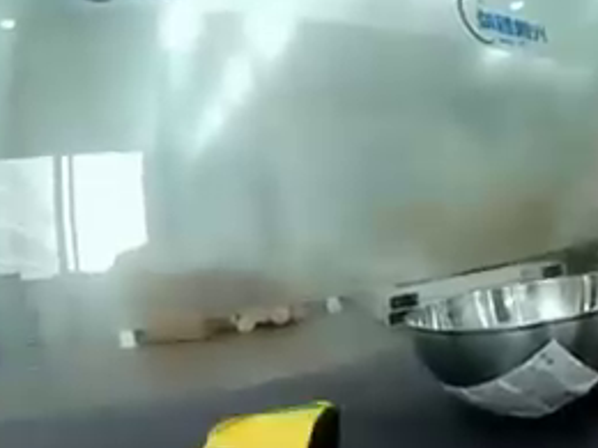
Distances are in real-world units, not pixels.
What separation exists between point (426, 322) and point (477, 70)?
1.973ft

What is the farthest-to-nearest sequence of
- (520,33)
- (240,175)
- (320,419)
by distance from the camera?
(520,33), (240,175), (320,419)

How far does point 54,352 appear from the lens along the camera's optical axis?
1.730 feet

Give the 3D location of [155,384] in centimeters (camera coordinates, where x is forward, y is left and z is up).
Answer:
(57.2, 19.1, -19.5)

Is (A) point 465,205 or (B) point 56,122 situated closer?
(B) point 56,122

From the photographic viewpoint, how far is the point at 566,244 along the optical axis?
2.936 feet

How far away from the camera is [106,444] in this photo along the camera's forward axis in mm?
423

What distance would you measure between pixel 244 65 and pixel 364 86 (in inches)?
7.61

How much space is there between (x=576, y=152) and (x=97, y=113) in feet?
3.043

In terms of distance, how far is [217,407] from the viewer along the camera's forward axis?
1.700ft

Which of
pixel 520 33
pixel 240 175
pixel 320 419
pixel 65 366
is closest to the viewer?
pixel 320 419

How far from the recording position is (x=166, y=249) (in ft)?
1.936

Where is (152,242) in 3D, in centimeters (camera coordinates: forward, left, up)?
(58.3, 18.3, -2.3)

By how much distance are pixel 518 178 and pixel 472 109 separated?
16.5 centimetres

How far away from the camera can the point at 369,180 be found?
71.3 cm

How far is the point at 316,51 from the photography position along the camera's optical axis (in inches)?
27.04

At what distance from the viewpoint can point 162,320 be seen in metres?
0.582

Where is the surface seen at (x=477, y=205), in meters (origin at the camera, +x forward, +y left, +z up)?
(0.797, -0.306, 0.032)

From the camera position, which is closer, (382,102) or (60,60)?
(60,60)

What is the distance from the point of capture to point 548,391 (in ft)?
0.864

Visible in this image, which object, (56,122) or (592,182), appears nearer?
(56,122)

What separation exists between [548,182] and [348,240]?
47.5cm

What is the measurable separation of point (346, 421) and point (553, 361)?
8.70 inches
